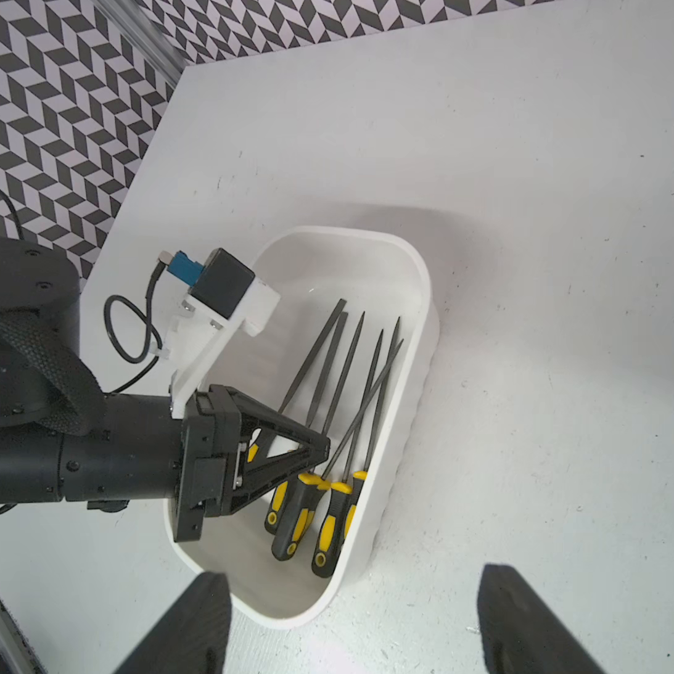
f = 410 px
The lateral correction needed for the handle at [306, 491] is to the left.
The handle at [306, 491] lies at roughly 31 cm from the camera.
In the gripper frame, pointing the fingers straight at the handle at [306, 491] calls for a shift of 1 cm to the left and 14 cm down.
